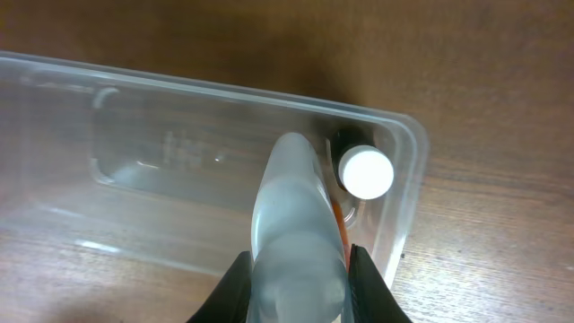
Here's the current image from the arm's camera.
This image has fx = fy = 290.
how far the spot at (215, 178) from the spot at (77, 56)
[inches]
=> Approximately 7.5 in.
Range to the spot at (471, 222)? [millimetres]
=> Approximately 278 mm.
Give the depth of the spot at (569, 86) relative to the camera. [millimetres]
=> Around 249 mm.
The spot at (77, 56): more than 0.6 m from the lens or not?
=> No.
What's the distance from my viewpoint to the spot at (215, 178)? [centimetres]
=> Roughly 30.2 cm.
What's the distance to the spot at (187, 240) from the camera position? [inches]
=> It's roughly 12.6 in from the lens.
